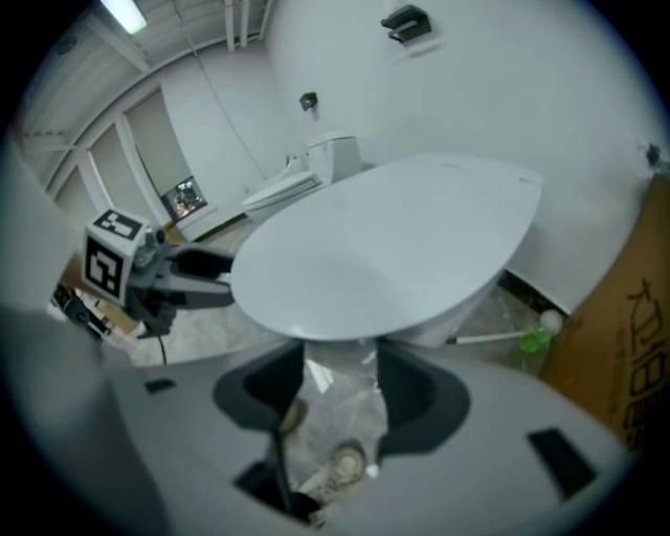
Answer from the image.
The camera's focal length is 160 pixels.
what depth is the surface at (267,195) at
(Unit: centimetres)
74.4 cm

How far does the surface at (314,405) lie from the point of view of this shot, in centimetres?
40.3 cm

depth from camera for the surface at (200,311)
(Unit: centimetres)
85.1 cm

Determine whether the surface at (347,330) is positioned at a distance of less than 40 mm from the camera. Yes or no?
no

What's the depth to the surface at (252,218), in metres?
0.826 m

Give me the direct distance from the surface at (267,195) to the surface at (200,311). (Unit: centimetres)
90.7 cm

